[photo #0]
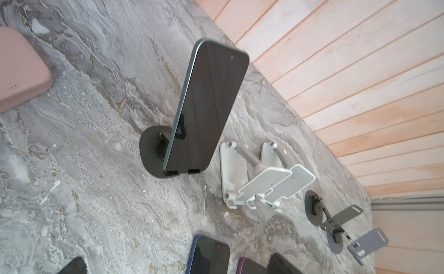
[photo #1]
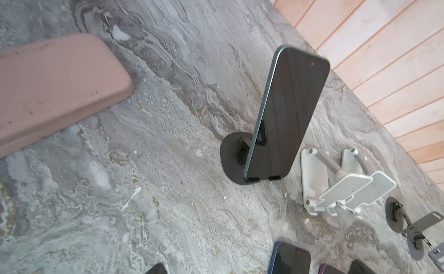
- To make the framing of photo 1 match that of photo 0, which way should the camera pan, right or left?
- right
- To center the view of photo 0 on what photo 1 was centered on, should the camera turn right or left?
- left
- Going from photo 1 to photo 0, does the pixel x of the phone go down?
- yes
